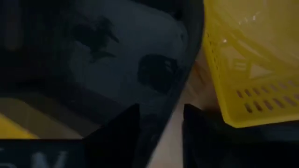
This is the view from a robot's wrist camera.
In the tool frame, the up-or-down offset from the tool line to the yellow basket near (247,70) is 1.2 cm up.
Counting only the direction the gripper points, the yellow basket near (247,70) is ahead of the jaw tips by 7.4 cm.
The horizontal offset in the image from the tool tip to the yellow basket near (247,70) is 10.3 cm to the right.
